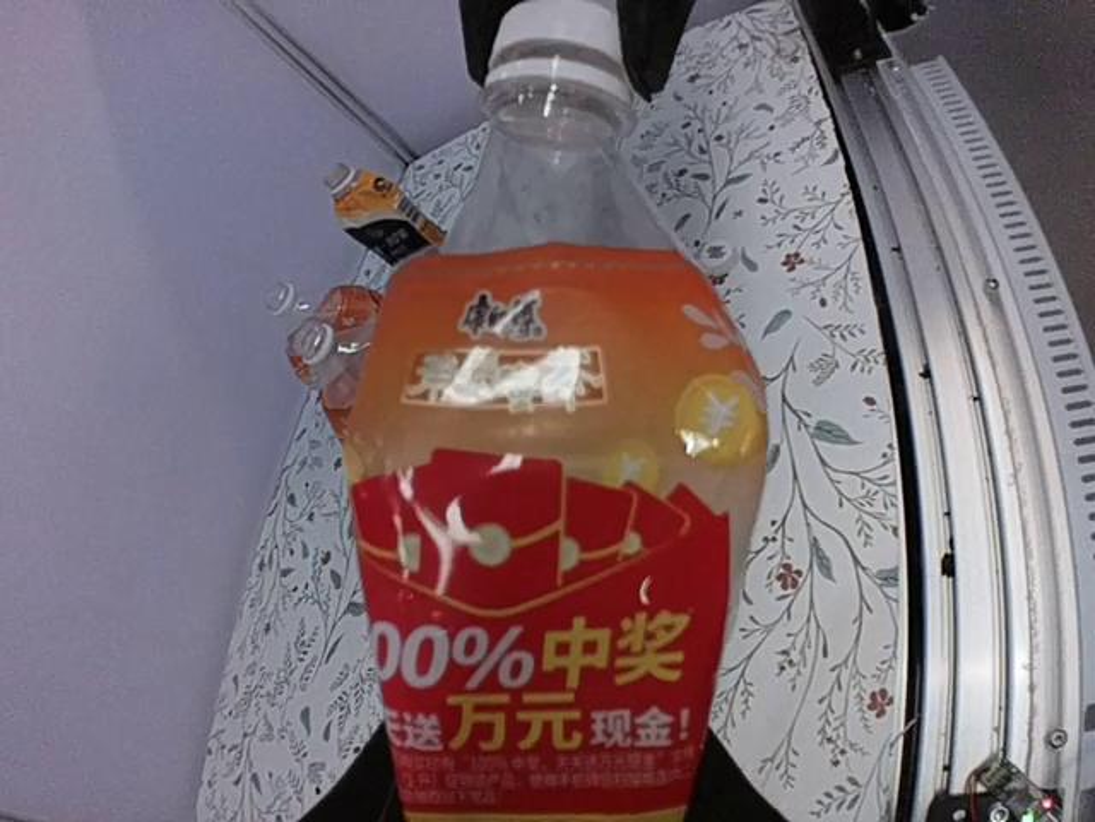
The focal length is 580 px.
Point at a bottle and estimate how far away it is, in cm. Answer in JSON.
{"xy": [556, 440], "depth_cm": 6.3}
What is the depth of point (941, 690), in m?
0.226
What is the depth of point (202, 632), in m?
0.608
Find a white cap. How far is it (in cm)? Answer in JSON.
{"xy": [584, 24], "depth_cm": 9.5}
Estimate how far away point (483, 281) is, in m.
0.071
